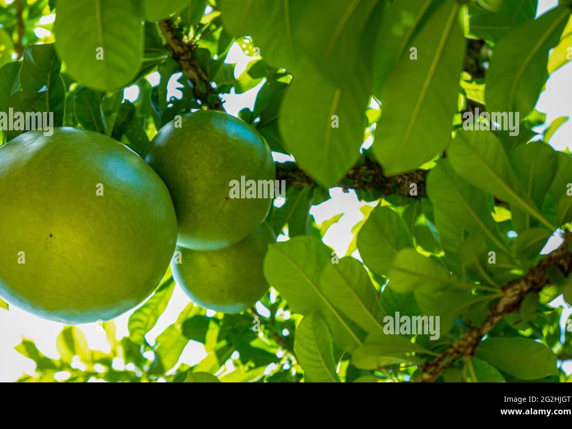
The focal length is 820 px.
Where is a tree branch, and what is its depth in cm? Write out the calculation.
Pixel: (363, 179)
Edge pixels: (276, 172), (424, 183)
Apparent size = sqrt((424 - 276)^2 + (183 - 172)^2) = 148 px
Real size ≈ 18.1 cm
Depth = focal length * real size / apparent size = 820 * 18.1 / 148 = 100.3 cm
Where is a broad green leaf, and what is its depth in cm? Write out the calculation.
Pixel: (322, 125)
Edge pixels: (307, 61), (334, 183)
Apparent size = sqrt((334 - 307)^2 + (183 - 61)^2) = 125 px
Real size ≈ 9.1 cm
Depth = focal length * real size / apparent size = 820 * 9.1 / 125 = 59.7 cm
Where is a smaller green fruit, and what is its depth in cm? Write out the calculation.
Pixel: (225, 272)
Edge pixels: (182, 288), (274, 241)
Apparent size = sqrt((274 - 182)^2 + (288 - 241)^2) = 103 px
Real size ≈ 12.2 cm
Depth = focal length * real size / apparent size = 820 * 12.2 / 103 = 97.1 cm
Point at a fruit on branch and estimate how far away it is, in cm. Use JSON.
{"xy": [69, 225], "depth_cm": 72.9}
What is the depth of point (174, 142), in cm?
87.7
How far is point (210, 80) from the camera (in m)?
0.98
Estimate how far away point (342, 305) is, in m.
0.79
